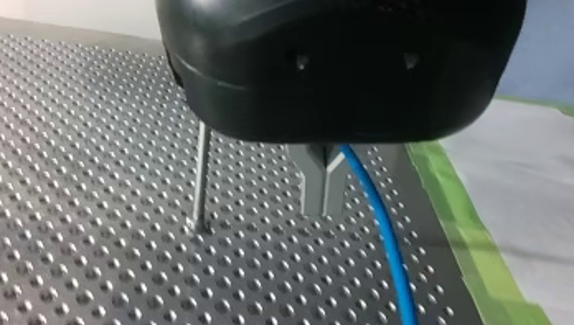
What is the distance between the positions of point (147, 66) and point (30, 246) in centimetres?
33.5

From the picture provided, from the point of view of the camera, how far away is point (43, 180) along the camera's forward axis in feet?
1.249

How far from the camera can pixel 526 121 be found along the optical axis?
0.690 meters

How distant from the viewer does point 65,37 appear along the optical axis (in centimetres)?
64.5

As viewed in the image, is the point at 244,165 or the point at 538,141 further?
the point at 538,141

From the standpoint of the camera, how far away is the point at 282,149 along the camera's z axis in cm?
48.7

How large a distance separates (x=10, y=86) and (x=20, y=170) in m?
0.157

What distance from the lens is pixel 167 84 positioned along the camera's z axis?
57.1 cm

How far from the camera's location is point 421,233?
405 millimetres

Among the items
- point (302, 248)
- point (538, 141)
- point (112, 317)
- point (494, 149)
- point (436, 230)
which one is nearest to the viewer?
point (112, 317)

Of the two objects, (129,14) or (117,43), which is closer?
(117,43)

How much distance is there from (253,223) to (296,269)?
56 mm

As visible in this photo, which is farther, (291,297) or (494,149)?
(494,149)

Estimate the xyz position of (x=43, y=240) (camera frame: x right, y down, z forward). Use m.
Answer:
(-0.159, 0.051, 0.325)

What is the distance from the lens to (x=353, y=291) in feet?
1.092

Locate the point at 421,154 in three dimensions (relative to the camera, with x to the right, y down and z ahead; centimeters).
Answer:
(14.2, -0.9, 53.2)

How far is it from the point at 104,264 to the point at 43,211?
0.071 metres

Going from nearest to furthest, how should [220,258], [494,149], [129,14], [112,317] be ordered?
1. [112,317]
2. [220,258]
3. [494,149]
4. [129,14]

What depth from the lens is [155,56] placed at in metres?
0.638

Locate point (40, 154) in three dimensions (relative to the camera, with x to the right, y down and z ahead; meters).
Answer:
(-0.202, -0.007, 0.412)

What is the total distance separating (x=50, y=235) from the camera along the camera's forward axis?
1.085 ft

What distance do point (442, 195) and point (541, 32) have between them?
2.078 ft

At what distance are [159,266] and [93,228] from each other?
0.193 ft
